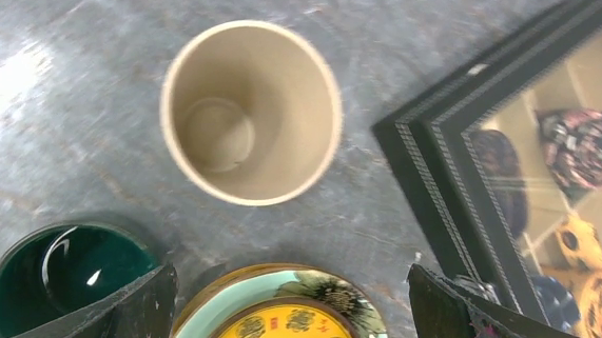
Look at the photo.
Query: Suppose the image were accidentally flipped top-to-bottom. On which side of centre would the dark green mug then be, left or right?
Result: Left.
Query: With sorted(objs, key=lambda o: -o.x), would the dark green mug appear after or before a detection at the image's centre column?
Result: After.
